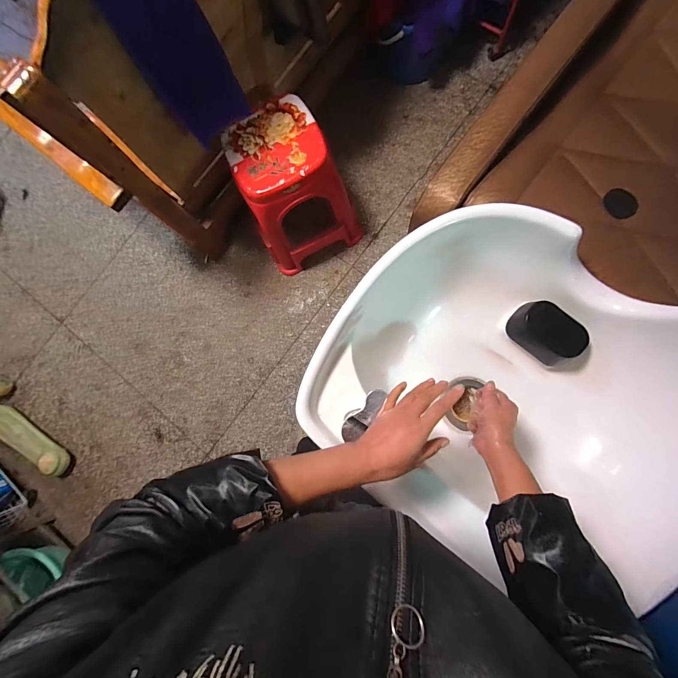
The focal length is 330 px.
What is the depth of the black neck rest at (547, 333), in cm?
60.1
